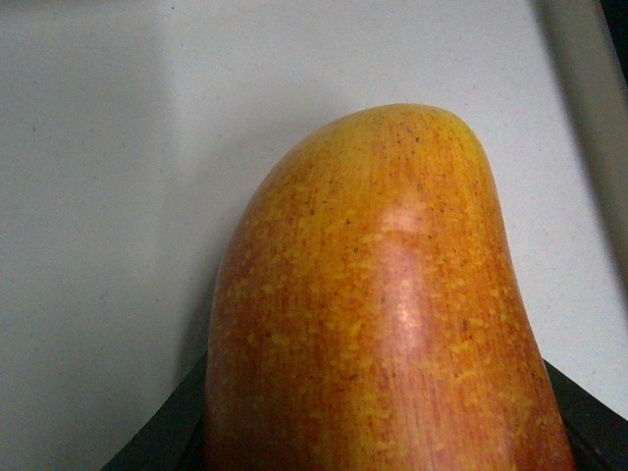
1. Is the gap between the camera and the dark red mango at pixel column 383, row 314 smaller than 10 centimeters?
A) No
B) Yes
B
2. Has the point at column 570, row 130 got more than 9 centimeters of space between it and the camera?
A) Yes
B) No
A
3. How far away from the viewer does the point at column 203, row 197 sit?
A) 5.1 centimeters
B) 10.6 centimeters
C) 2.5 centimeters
B
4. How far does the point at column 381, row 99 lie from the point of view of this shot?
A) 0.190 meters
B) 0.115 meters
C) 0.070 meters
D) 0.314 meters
B
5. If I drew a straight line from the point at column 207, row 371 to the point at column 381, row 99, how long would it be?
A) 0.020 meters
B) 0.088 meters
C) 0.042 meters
B
